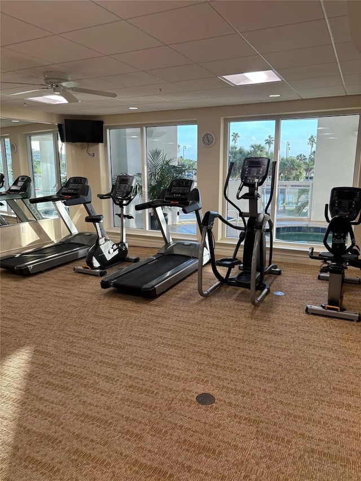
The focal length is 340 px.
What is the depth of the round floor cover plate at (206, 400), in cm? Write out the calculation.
Edges: (195, 399), (215, 399)
Physical span ~ 14.3 cm
Span in the image = 215 - 195 = 20 px
Depth = focal length * physical span / span in the image = 340 * 14.3 / 20 = 243.1 cm
